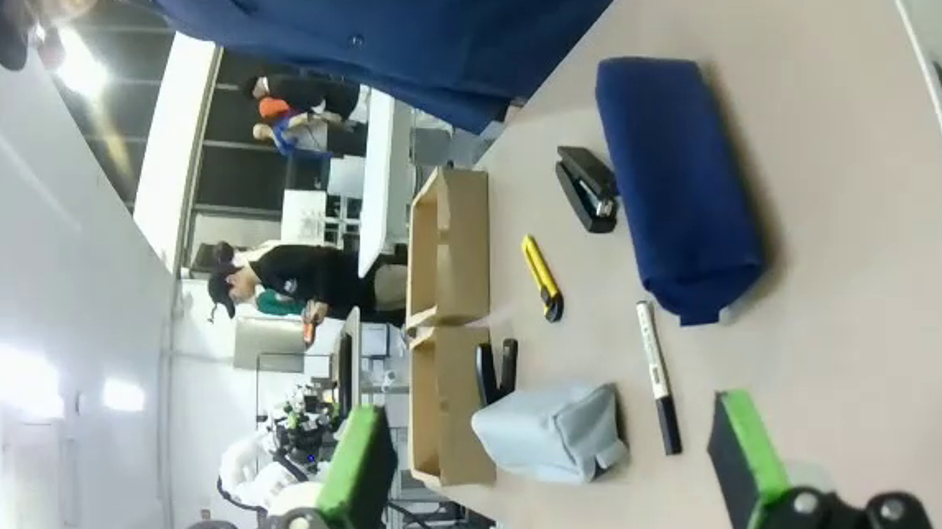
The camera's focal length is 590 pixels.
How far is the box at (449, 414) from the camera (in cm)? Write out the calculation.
Physical span: about 23.2 cm
Edges: (446, 327), (452, 483)
Span in the image = sqrt((452 - 446)^2 + (483 - 327)^2) = 156 px
Distance = focal length * physical span / span in the image = 590 * 23.2 / 156 = 87.7 cm
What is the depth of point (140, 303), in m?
4.315
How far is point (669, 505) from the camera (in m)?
0.459
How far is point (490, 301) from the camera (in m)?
0.906
